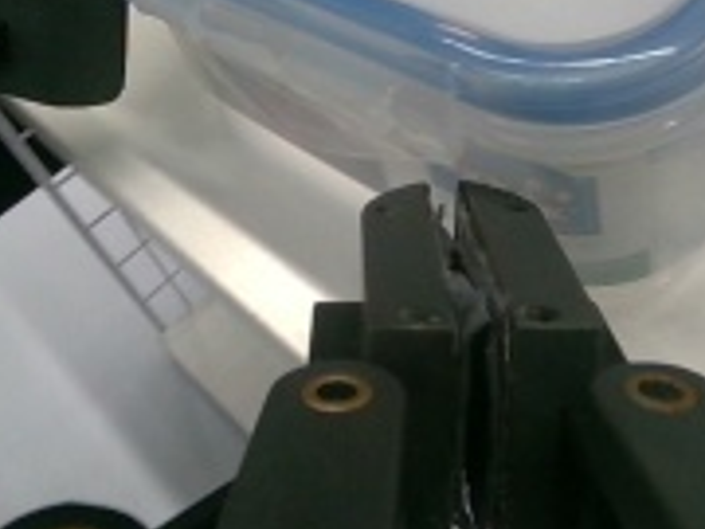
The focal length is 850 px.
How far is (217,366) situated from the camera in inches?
14.96

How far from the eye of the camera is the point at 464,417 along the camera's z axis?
0.08m

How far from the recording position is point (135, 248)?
460 mm

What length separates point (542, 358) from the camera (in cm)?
7.6

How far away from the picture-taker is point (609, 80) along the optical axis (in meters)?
0.10

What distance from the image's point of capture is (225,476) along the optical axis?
1.189 ft
